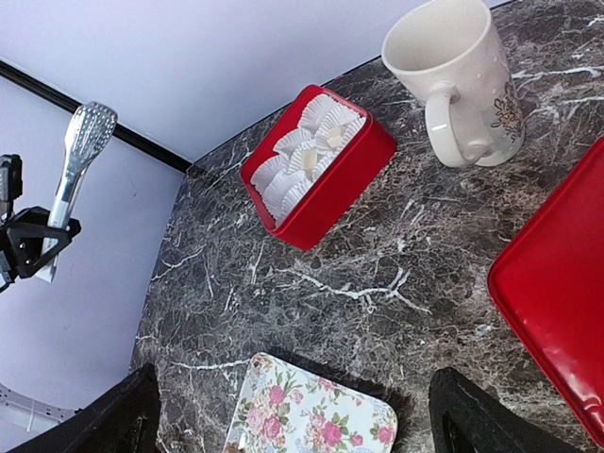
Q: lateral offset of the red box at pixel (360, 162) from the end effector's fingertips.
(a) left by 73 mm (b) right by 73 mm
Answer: (b) right by 73 mm
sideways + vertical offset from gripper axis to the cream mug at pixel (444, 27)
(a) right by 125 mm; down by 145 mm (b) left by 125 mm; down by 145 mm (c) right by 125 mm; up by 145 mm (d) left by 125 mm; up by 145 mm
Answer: (c) right by 125 mm; up by 145 mm
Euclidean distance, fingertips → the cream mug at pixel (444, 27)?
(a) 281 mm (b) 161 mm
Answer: (a) 281 mm
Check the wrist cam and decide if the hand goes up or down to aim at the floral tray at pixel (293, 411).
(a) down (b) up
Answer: (a) down
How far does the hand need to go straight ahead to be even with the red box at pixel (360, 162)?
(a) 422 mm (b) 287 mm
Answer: (b) 287 mm
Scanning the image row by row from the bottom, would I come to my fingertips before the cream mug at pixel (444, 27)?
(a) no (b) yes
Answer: (b) yes
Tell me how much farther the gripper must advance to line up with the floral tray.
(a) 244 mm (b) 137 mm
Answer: (b) 137 mm
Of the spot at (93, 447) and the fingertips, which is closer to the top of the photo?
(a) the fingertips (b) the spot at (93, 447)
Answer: (a) the fingertips
